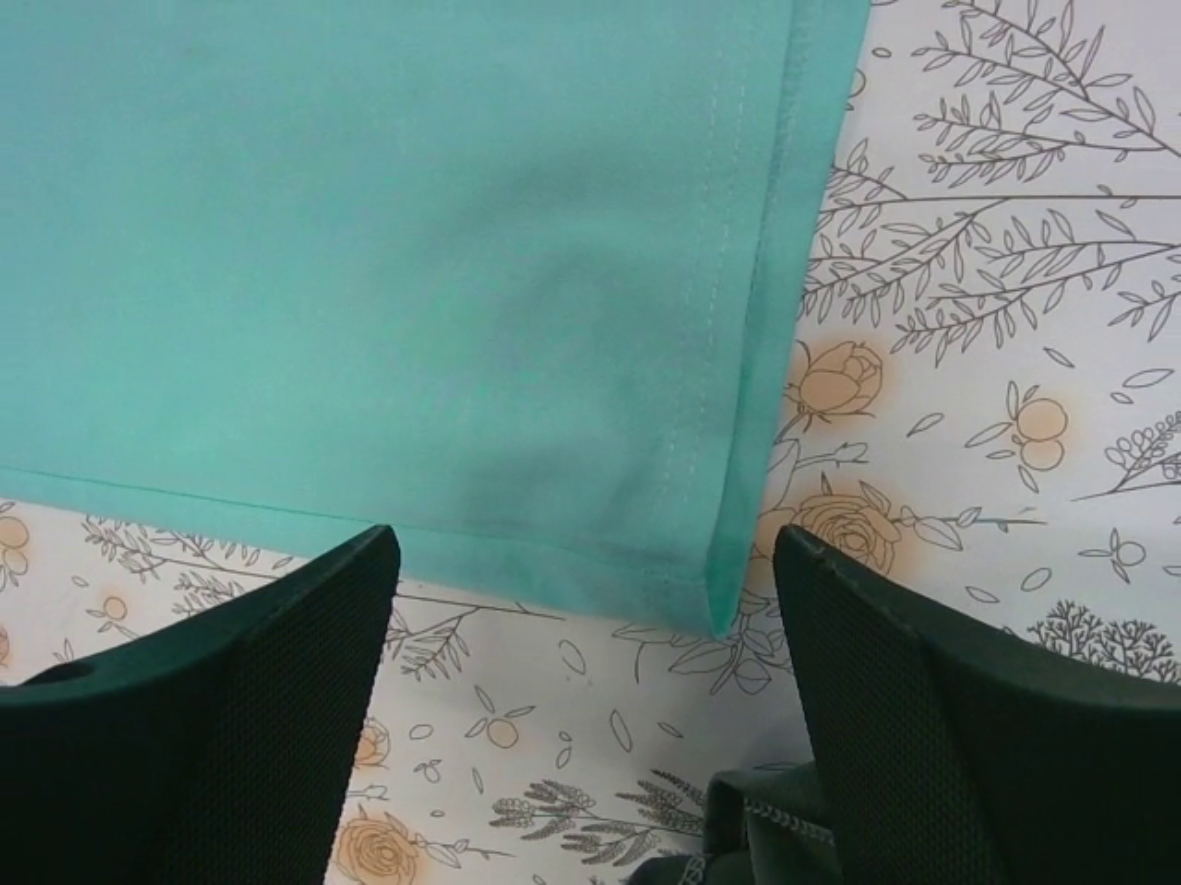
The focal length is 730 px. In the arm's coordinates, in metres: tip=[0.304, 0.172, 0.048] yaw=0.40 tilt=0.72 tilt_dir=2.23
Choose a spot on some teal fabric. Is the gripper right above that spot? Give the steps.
Teal fabric: pixel (440, 268)
Where the gripper would land: (619, 500)
Error right in the picture ≈ -0.046 m
Error up in the picture ≈ 0.058 m
Picture right, in the arm's axes = (cos(yaw), sin(yaw)) = (cos(0.40), sin(0.40)) = (0.921, 0.389)
Picture up, in the arm's axes = (-sin(yaw), cos(yaw)) = (-0.389, 0.921)
Move = error right × picture right + error up × picture up = -0.046 × (0.921, 0.389) + 0.058 × (-0.389, 0.921) = (-0.065, 0.036) m
Target = tip + move = (0.304, 0.172) + (-0.065, 0.036) = (0.239, 0.208) m
Length of the move = √((-0.065)² + 0.036²) = 0.074 m
Lined up (within 0.02 m)? 0.074 ≥ 0.02, so no
